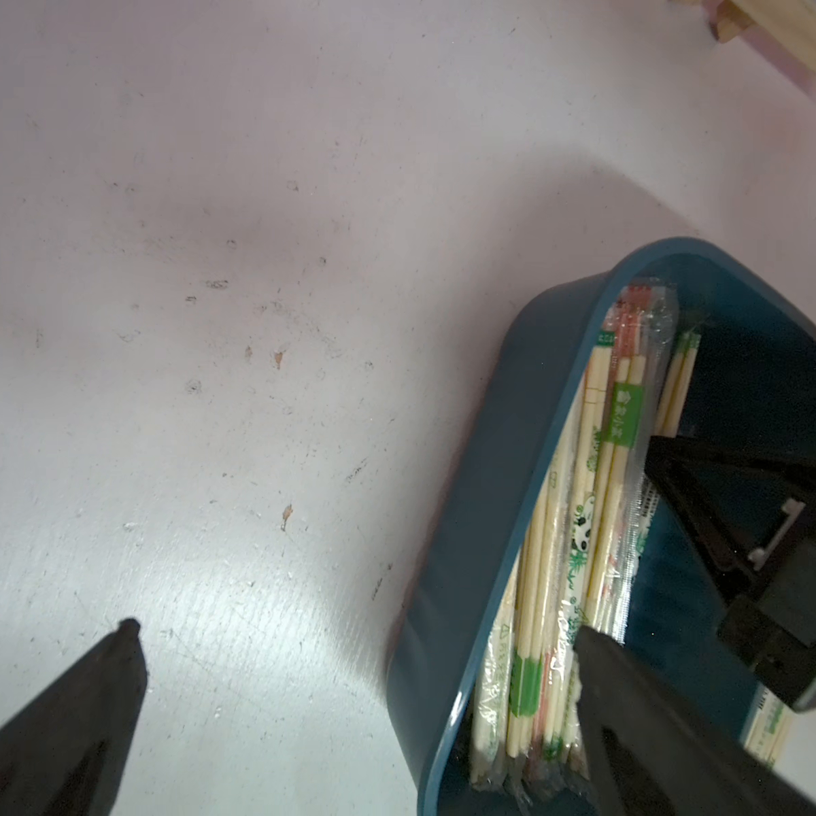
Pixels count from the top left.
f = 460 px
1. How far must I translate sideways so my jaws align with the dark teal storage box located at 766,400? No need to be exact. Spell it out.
twenty-one centimetres right
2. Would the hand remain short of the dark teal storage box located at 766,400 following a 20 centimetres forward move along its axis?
no
